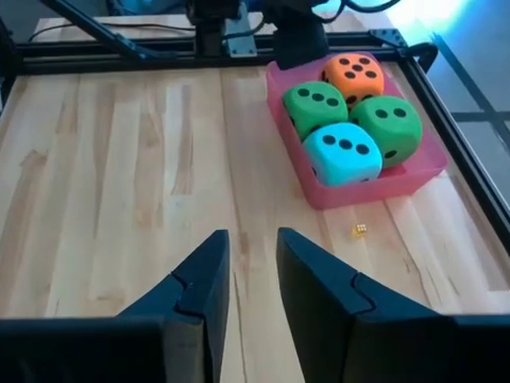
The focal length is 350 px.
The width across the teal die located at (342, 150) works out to 86 millimetres.
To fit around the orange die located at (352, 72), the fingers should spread 90 millimetres.
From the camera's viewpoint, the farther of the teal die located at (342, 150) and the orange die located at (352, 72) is the orange die.
